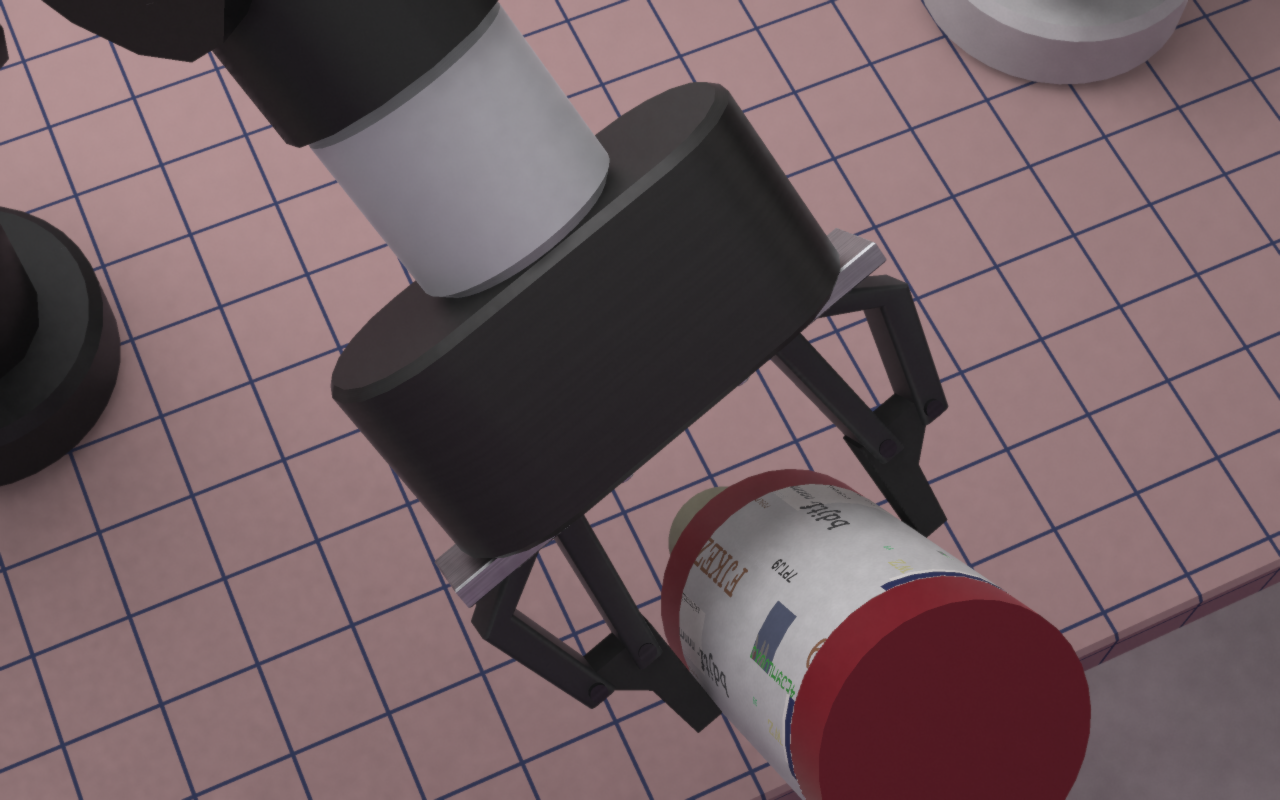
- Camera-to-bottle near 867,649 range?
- about 399 millimetres
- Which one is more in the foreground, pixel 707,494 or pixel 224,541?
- pixel 707,494
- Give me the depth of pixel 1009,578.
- about 654 millimetres
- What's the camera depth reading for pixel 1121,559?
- about 658 millimetres
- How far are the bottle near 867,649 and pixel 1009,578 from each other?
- about 267 millimetres
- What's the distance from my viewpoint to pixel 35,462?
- about 653 millimetres
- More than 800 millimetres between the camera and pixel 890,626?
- no
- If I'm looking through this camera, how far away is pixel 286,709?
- about 628 millimetres
